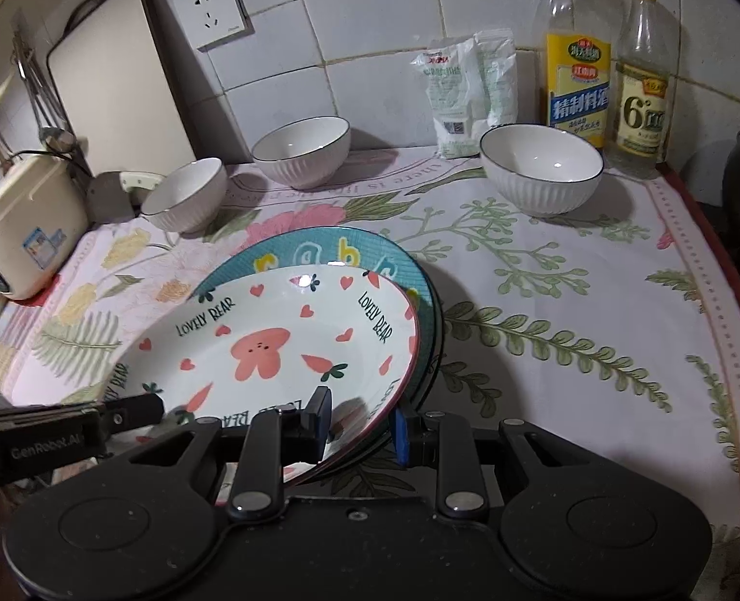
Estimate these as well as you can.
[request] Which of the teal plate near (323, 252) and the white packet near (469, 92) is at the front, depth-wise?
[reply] teal plate
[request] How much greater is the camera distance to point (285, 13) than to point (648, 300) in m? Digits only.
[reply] 0.092
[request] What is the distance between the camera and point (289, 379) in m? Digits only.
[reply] 0.186
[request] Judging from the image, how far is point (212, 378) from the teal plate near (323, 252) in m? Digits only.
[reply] 0.135
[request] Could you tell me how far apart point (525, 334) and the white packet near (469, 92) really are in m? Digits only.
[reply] 0.269
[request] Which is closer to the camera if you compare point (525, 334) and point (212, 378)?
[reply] point (212, 378)
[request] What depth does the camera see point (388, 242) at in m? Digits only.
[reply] 0.241
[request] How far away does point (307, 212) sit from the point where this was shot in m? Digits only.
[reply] 0.376
